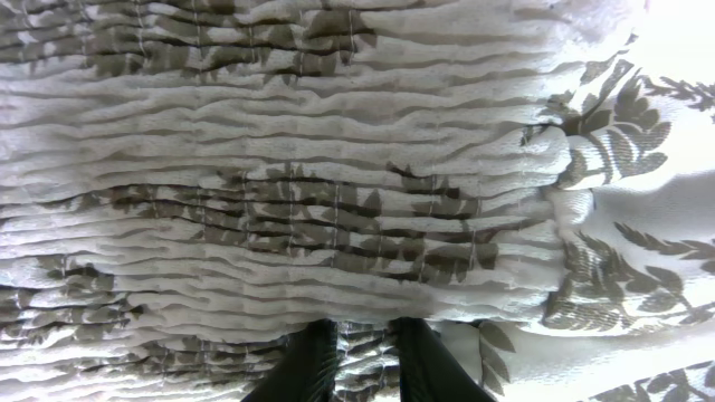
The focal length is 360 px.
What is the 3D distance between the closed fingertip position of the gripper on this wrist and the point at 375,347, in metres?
0.009

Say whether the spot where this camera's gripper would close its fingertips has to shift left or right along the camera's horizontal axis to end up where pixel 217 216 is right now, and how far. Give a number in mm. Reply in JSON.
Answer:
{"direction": "left", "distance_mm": 30}

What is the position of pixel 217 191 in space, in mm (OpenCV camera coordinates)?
(-30, -2, 77)

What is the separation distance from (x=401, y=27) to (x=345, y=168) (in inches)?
1.15

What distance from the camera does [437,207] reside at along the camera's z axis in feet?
0.258

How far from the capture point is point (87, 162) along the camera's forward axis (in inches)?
2.95

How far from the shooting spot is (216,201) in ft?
0.255

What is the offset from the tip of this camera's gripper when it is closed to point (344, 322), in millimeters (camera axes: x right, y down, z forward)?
(-3, -5, -10)

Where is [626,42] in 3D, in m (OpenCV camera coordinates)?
(0.054, -0.032, 0.073)

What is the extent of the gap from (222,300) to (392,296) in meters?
0.039

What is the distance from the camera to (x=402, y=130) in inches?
2.92

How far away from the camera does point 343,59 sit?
7.1 centimetres

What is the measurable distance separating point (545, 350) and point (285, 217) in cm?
6.8

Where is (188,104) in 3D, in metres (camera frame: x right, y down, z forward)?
(-0.035, -0.020, 0.073)

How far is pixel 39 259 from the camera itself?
80 millimetres

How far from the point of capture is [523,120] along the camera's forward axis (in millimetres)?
76

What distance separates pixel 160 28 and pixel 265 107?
0.97 inches

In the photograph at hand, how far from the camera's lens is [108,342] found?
0.085 m

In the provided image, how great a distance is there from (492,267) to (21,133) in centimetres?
10.2

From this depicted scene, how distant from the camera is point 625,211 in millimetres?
79

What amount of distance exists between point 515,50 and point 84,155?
0.090 meters
